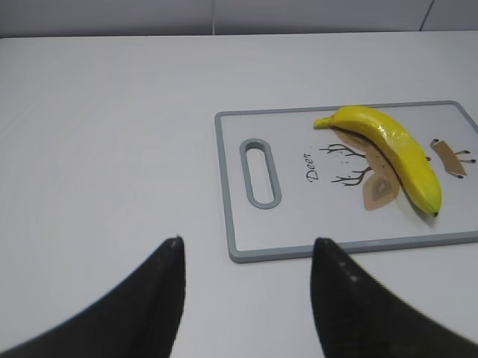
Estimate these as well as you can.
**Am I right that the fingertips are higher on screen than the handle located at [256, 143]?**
No.

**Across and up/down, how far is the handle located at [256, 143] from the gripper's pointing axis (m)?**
You'd move 0.017 m to the right and 0.066 m down.

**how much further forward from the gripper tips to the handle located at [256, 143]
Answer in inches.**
About 14.4 in, forward only.

